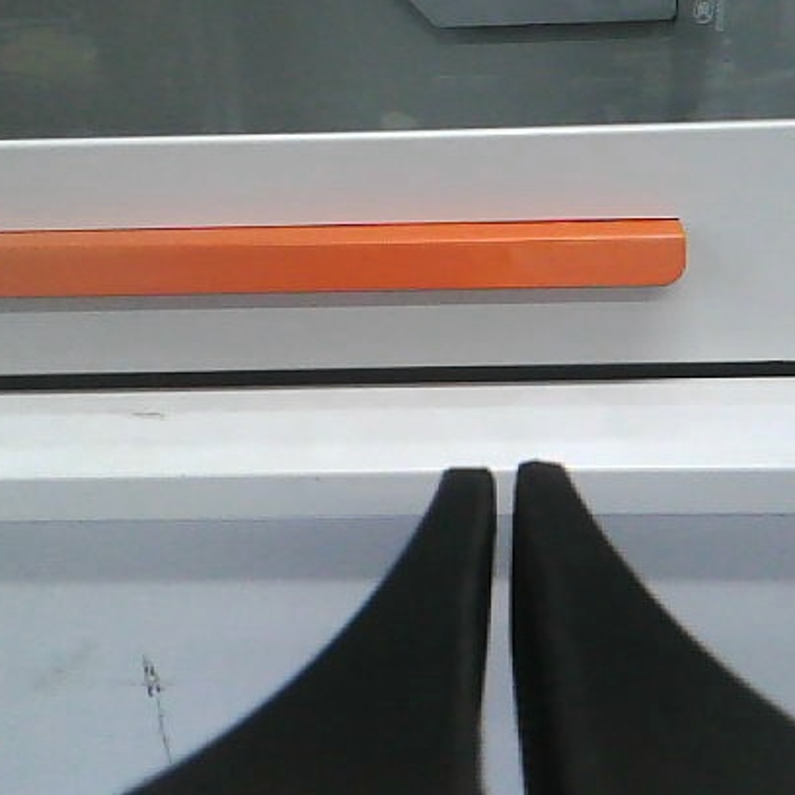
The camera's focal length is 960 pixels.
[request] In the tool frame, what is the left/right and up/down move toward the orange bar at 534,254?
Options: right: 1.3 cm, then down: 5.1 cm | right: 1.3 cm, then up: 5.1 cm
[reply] right: 1.3 cm, then down: 5.1 cm
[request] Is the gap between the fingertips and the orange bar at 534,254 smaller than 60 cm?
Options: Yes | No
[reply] Yes
